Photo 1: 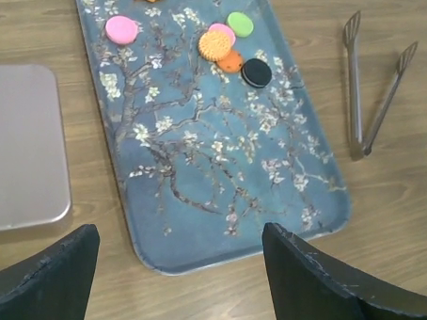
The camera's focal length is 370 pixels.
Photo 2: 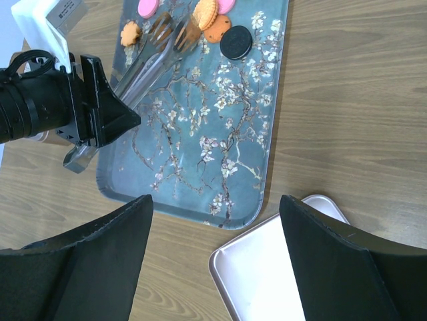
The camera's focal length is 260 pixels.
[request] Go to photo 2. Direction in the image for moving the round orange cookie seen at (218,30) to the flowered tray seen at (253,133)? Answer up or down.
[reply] Down
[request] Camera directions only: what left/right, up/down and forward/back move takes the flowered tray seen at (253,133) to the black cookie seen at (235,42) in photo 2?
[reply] Left 24 millimeters, up 130 millimeters and forward 14 millimeters
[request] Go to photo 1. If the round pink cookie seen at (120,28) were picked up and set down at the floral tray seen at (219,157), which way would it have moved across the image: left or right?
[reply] Right
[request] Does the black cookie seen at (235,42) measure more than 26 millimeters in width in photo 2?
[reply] Yep
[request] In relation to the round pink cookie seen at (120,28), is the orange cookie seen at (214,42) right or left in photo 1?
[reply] Right
